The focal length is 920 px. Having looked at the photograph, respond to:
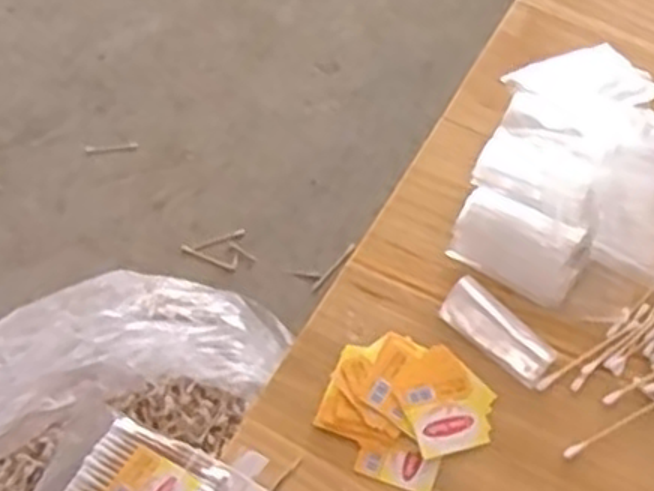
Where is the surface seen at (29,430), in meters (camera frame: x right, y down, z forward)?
(-0.268, 0.166, 0.847)

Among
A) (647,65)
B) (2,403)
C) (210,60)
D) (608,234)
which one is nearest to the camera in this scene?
(608,234)

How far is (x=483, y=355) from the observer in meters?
0.497

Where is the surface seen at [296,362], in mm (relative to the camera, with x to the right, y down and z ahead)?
(-17, 64, 511)

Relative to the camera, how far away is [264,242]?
1120 mm

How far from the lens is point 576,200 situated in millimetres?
509

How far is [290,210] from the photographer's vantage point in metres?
1.139

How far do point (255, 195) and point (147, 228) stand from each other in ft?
0.447

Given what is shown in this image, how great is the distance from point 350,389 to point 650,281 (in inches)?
7.03

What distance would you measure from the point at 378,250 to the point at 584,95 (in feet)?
0.506

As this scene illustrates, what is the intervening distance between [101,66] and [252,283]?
421 mm

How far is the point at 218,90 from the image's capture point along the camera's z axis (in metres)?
1.234

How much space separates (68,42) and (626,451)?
1.095 metres

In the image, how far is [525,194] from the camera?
516 millimetres

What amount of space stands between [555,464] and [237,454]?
0.165 m

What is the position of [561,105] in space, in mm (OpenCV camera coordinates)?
(139, -82, 540)

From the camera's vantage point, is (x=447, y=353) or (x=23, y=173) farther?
(x=23, y=173)

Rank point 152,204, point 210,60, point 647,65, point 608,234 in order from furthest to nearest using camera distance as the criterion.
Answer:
point 210,60 > point 152,204 > point 647,65 > point 608,234

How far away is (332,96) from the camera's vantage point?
1.208m

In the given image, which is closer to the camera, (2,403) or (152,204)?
(2,403)

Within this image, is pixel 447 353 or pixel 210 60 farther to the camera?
pixel 210 60

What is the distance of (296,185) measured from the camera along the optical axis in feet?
3.775

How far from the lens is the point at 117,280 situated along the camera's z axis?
3.305 ft
